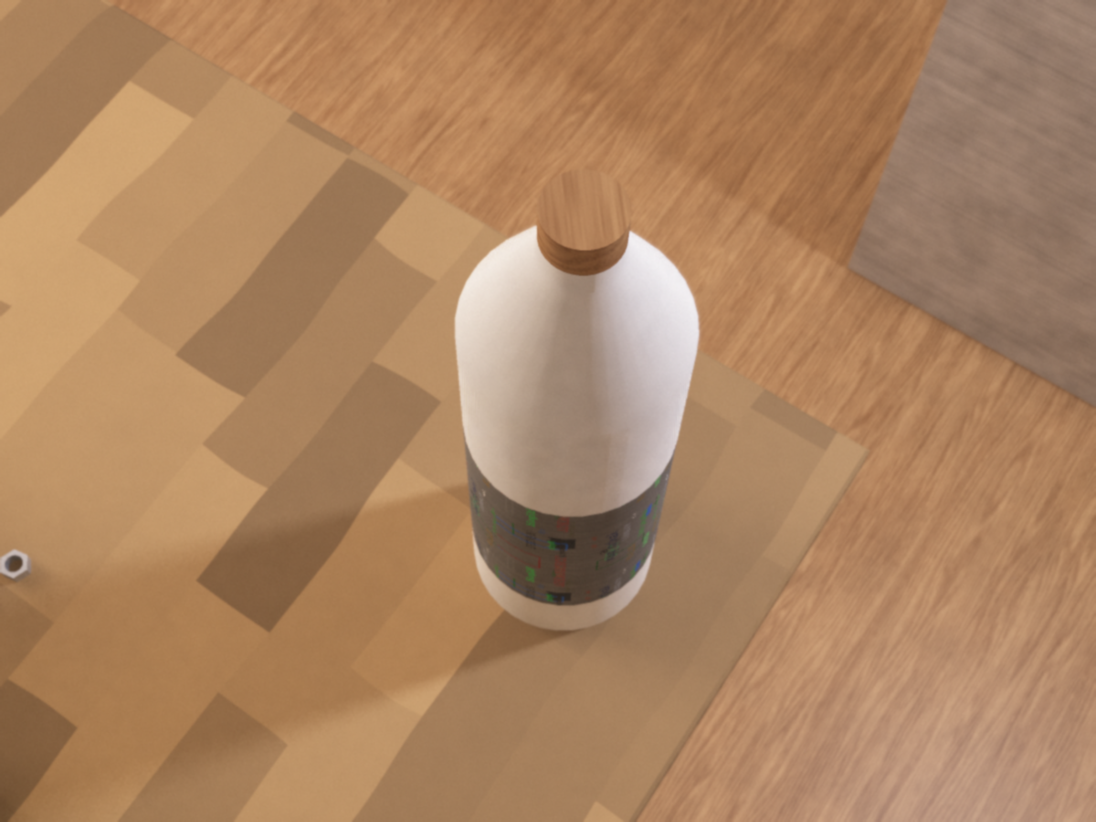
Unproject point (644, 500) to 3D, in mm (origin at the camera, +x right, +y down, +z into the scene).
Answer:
(39, 36, 628)

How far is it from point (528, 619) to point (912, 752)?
1.040 m

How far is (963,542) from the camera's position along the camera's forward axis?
5.809ft

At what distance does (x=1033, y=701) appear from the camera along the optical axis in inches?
66.70

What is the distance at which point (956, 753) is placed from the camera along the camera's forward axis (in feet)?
5.476

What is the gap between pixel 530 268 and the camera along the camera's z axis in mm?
513

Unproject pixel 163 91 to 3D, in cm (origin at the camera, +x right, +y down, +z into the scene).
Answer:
(-21.8, -18.1, 88.2)

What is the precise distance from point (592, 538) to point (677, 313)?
0.131m

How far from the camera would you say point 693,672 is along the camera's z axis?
2.444 ft

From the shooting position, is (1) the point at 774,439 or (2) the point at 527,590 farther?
(1) the point at 774,439

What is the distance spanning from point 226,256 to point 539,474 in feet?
1.079

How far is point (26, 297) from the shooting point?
0.826m

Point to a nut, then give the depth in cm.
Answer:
[9, 560], 76.0 cm

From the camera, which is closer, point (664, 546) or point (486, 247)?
point (664, 546)

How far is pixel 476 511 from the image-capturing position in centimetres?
67.8

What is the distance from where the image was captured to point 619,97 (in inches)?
79.62

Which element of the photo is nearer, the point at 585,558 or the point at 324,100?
the point at 585,558

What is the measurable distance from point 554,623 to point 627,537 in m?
0.104
